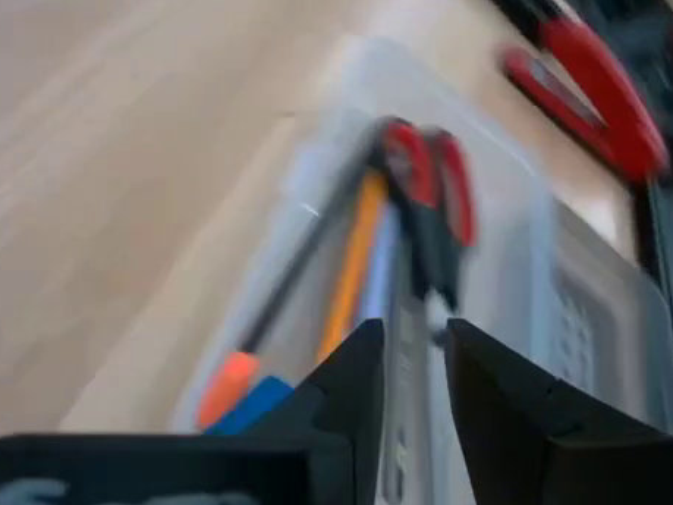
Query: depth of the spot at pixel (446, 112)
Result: 250 millimeters
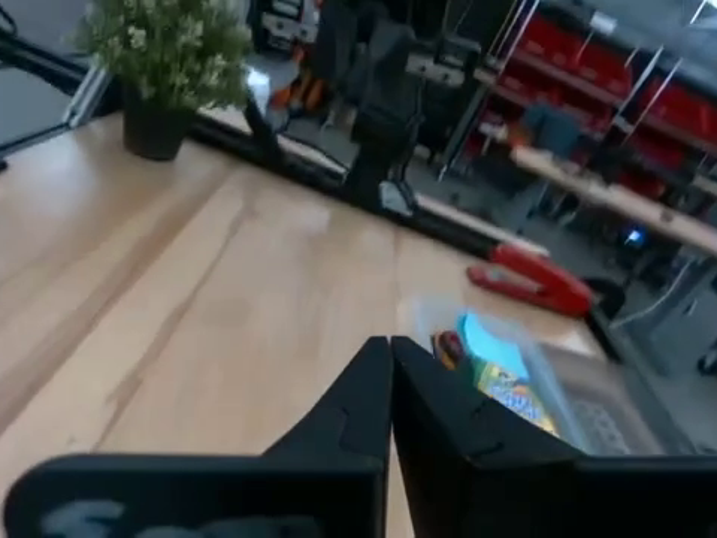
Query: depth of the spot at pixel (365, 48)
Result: 381 millimeters
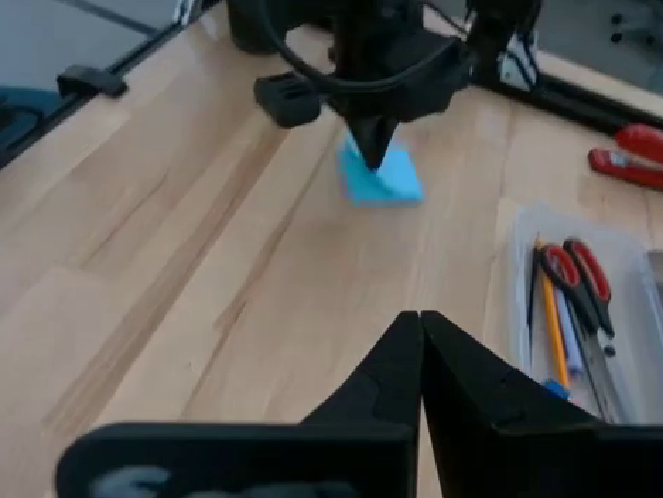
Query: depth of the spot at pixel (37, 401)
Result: 292 millimeters
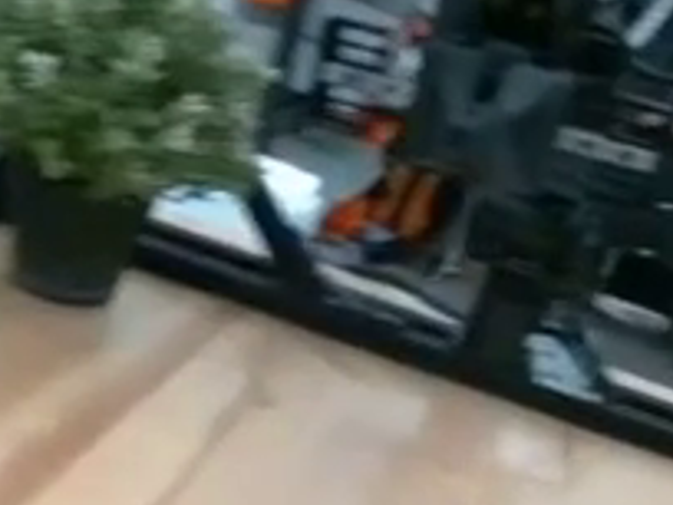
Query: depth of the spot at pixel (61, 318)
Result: 650 millimeters
